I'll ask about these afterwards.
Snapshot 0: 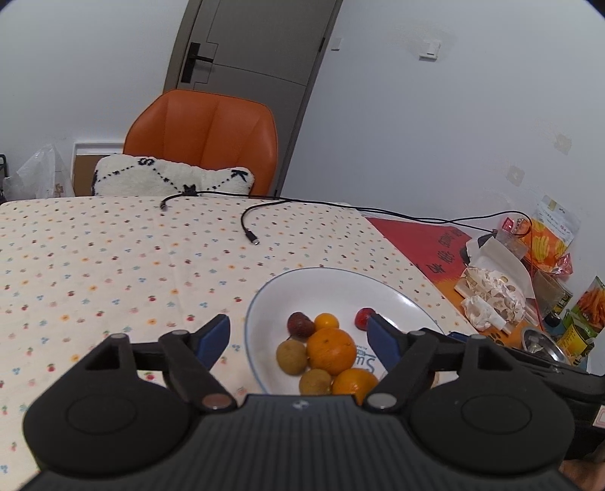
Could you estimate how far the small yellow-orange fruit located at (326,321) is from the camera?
25.8 cm
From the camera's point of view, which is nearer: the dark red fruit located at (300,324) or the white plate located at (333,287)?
the dark red fruit
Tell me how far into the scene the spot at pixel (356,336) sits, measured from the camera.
28.2 cm
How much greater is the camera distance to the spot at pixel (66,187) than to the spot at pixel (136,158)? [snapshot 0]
41.5 cm
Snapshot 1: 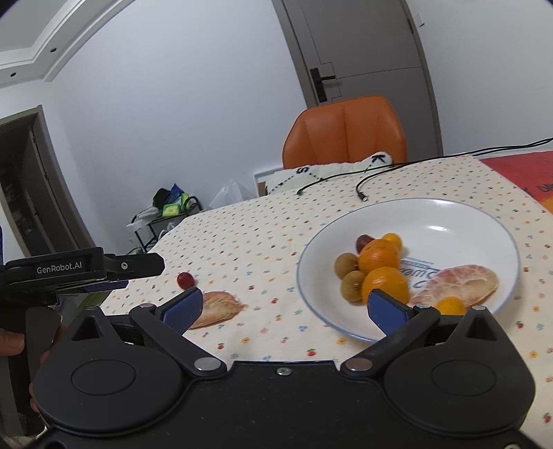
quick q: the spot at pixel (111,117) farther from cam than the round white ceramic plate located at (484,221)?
yes
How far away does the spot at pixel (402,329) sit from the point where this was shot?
7.2 cm
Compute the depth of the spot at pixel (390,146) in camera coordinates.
76.9 cm
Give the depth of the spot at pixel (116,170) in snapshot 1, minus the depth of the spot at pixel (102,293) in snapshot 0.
177.9 cm
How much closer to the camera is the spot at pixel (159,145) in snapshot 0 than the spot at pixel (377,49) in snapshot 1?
57.5 cm
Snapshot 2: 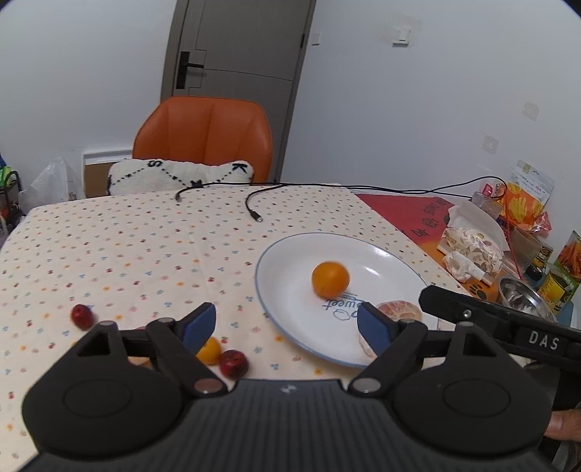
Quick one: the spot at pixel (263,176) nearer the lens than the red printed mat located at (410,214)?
no
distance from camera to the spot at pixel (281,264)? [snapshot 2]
31.5 cm
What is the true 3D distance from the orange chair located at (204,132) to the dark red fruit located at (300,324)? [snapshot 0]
76.8 cm
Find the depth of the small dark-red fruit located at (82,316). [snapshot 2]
19.6 cm
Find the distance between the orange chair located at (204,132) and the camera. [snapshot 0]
79.6 cm
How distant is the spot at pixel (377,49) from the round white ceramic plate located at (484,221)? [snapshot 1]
166.7 cm
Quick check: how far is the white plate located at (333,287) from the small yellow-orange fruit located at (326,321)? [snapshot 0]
5.8 cm
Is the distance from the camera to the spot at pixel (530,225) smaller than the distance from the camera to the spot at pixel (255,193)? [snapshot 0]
yes
